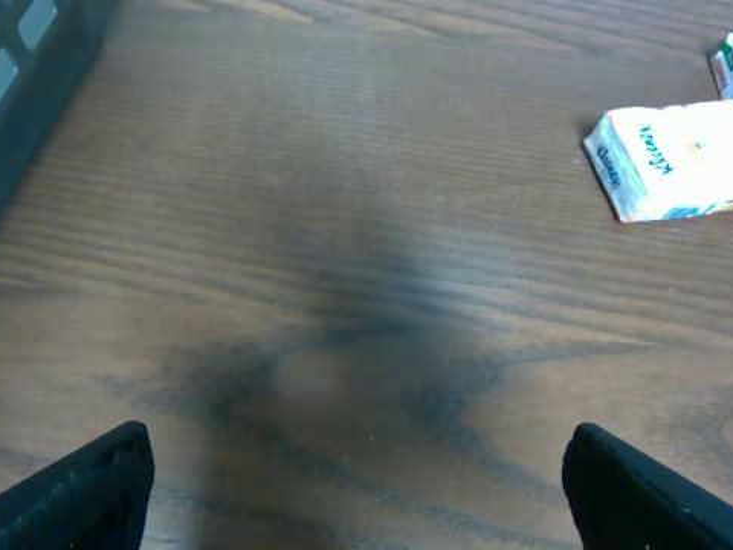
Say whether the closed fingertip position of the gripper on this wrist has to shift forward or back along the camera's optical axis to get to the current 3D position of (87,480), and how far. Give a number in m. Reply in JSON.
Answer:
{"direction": "back", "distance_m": 0.019}

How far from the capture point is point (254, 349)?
0.197 meters

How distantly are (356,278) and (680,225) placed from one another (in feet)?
0.537

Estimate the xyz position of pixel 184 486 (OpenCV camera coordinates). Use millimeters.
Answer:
(-65, 75, 173)

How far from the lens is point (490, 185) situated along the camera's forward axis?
24.4 cm

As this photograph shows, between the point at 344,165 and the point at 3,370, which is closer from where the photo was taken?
the point at 3,370

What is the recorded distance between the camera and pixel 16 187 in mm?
215

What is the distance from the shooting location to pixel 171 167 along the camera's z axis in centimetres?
22.9

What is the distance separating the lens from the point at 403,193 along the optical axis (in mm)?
237

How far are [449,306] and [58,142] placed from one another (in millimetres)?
196

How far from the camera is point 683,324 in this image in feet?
0.731

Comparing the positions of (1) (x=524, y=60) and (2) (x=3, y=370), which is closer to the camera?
(2) (x=3, y=370)

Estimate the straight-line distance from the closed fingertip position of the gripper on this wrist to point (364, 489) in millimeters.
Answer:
95

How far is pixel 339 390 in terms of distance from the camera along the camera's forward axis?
19.4 centimetres

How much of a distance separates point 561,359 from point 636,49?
0.208 m

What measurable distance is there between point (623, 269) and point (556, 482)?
0.103 m

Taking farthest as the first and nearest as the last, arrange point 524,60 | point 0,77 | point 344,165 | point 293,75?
point 524,60, point 293,75, point 344,165, point 0,77

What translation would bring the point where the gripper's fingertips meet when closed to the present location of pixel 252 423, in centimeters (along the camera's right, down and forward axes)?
(-4.0, 2.2, 9.0)

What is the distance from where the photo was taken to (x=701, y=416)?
0.205 m

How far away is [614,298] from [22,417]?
0.245 m

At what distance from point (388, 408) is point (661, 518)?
13.1 centimetres

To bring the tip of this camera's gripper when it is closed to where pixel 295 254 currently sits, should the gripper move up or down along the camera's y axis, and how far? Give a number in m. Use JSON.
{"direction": "up", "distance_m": 0.043}

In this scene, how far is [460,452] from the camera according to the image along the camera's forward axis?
0.620ft

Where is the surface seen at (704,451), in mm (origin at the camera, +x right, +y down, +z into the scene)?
(135, 71, 199)

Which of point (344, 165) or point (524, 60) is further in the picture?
point (524, 60)

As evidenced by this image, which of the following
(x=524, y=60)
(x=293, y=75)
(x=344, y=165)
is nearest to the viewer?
(x=344, y=165)

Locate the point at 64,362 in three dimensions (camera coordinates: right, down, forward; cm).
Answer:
(-11.6, 3.4, 18.6)
